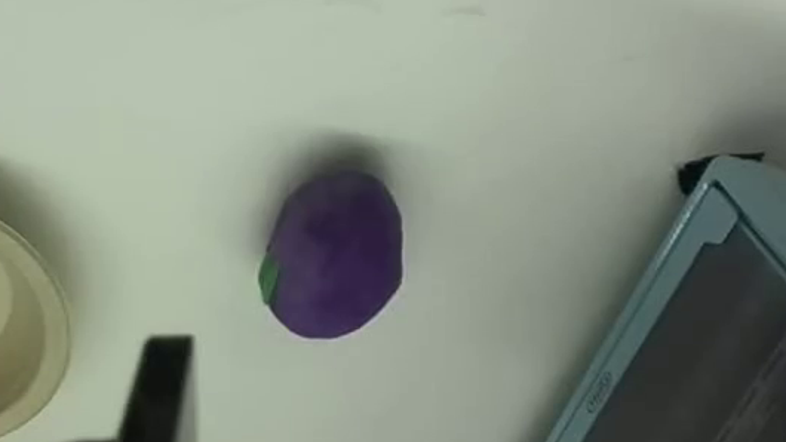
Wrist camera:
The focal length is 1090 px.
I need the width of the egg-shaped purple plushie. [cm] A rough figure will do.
approx. 7 cm
